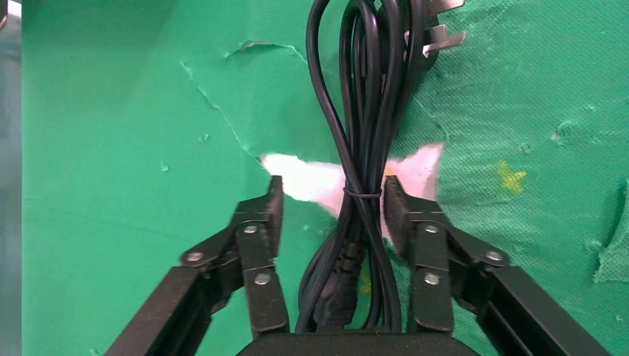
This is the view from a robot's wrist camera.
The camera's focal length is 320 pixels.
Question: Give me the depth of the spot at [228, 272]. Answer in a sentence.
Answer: From where the picture was taken, the spot at [228, 272] is about 11.3 cm away.

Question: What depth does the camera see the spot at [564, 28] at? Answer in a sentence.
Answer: From where the picture was taken, the spot at [564, 28] is about 15.2 cm away.

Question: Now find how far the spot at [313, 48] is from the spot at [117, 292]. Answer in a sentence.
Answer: The spot at [117, 292] and the spot at [313, 48] sit about 26.8 cm from each other.

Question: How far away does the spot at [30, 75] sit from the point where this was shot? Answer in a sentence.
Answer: The spot at [30, 75] appears at a camera distance of 30.3 cm.

